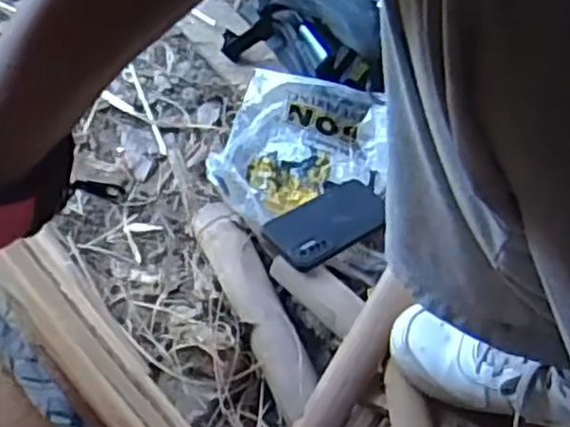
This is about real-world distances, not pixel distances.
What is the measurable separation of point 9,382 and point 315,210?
0.532 meters

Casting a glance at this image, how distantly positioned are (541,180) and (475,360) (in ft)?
1.061

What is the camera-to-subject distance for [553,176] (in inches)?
13.59

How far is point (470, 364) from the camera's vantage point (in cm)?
64.0

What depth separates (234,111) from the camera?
101.3 cm

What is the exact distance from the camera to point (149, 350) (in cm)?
82.3

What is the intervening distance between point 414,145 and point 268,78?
0.540 metres

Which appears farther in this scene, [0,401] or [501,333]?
[501,333]

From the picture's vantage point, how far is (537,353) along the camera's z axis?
21.13 inches

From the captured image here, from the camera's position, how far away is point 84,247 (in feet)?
3.015

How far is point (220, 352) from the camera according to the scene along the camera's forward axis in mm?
785

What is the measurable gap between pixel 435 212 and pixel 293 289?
1.171 ft

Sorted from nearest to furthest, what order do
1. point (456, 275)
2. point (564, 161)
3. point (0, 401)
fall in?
point (564, 161) < point (0, 401) < point (456, 275)

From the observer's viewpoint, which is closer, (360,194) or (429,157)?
(429,157)

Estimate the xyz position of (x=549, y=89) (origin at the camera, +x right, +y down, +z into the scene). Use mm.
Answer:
(115, -54, 318)

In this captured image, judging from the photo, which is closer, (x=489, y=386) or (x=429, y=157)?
(x=429, y=157)

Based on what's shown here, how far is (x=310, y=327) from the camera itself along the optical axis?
84.3 centimetres

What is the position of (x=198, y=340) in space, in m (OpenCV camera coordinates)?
(-0.091, 0.134, 0.790)

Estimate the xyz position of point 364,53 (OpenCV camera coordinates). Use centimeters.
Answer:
(10.0, -20.1, 93.4)

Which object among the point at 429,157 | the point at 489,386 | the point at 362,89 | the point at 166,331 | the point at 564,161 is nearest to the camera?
the point at 564,161

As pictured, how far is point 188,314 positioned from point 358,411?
0.243 metres

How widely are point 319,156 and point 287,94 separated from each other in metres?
0.093

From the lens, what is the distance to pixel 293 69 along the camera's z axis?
1.042 metres
